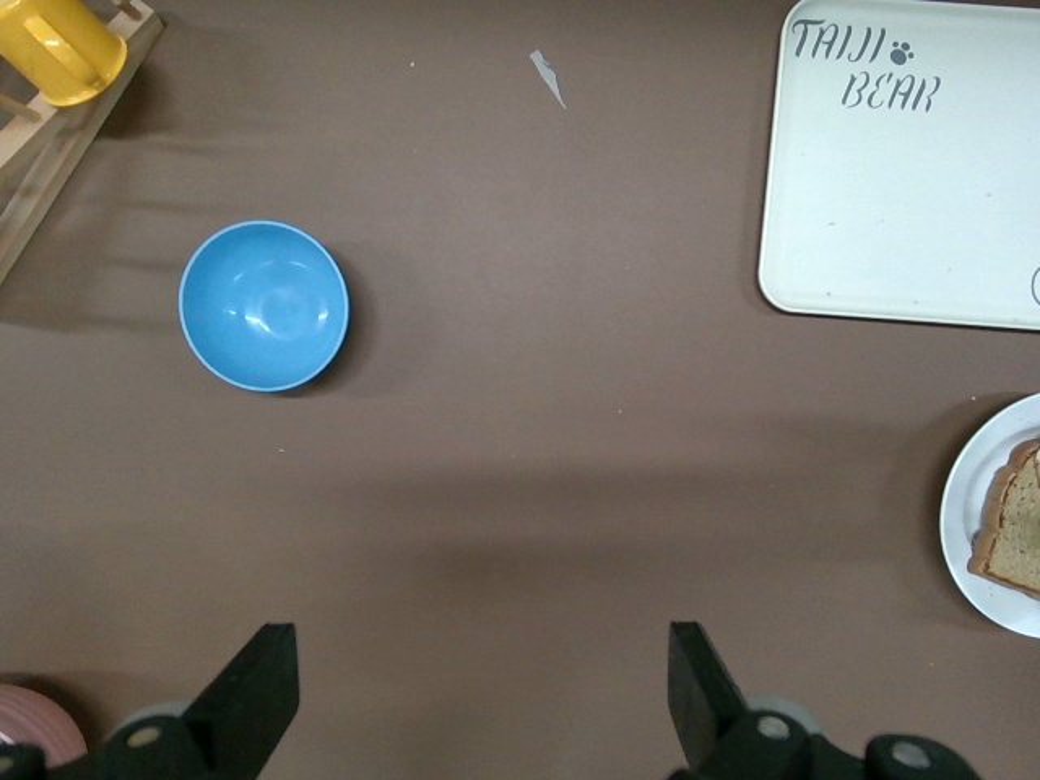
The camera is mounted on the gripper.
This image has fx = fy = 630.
Left/right direction to push the blue bowl at <265, 301> to the slice: right.
Toward the blue bowl at <265, 301>, the tray at <904, 179> needs a camera-frame move of 55.2 centimeters left, 10.7 centimeters down and 0.5 centimeters back.
The white plate at <1009, 608> is placed, relative to the blue bowl at <265, 301>, to the right in this shot.
